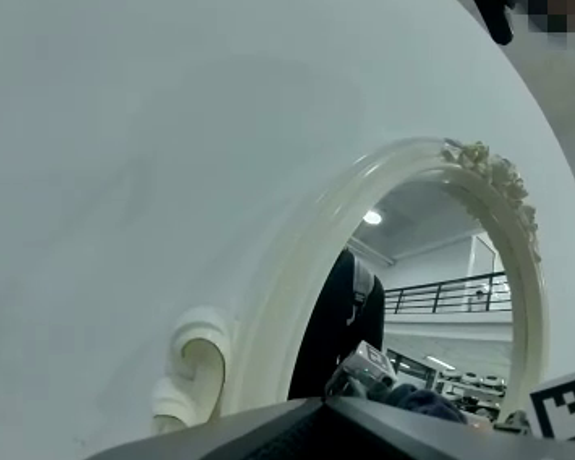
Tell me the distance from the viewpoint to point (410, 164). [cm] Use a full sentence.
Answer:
The estimated depth of point (410, 164) from the camera is 27.6 cm.
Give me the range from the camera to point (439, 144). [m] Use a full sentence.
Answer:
Along the camera's viewing axis, point (439, 144) is 0.303 m out.
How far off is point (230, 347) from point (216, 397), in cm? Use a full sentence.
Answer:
Measured in 3D, the distance from point (216, 397) to point (230, 347) is 4.0 cm.
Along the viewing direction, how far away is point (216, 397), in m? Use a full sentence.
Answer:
Point (216, 397) lies at roughly 0.151 m from the camera.
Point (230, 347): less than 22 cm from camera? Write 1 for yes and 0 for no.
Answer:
1
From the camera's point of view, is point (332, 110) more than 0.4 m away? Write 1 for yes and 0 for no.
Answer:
0
